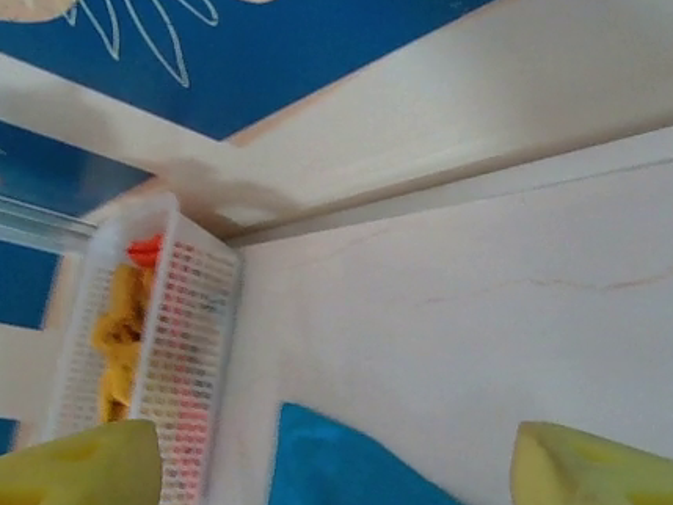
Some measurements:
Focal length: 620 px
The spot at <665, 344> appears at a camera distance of 309 mm.
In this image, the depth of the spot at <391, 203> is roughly 508 mm.
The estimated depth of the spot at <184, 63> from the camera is 370 mm.
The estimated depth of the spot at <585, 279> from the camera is 352 mm.
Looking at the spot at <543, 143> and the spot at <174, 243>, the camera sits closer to the spot at <543, 143>.
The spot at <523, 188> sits 405 mm from the camera.
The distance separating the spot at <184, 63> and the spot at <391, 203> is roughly 209 mm.
